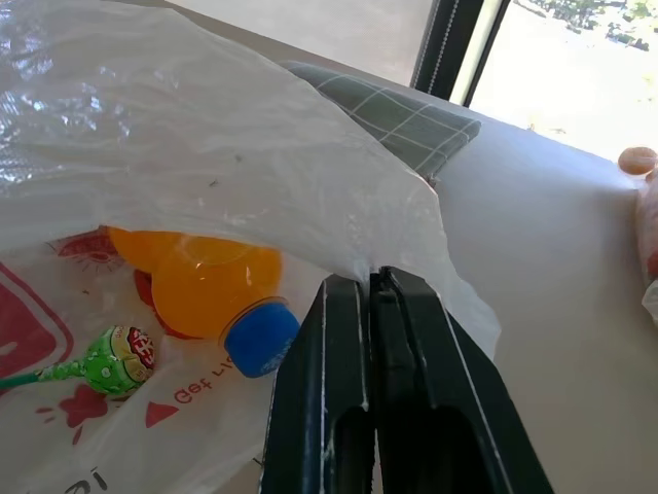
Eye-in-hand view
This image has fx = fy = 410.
The green lollipop is how far from the camera? Approximately 159 millimeters.
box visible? No.
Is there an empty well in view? No.
What is the depth value of the point at <177, 347>? Approximately 167 millimeters.
Find the orange bottle. Give the pixel, then the depth in millimetres. <202, 287>, 140 millimeters
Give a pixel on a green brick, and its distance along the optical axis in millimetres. No green brick in this image.
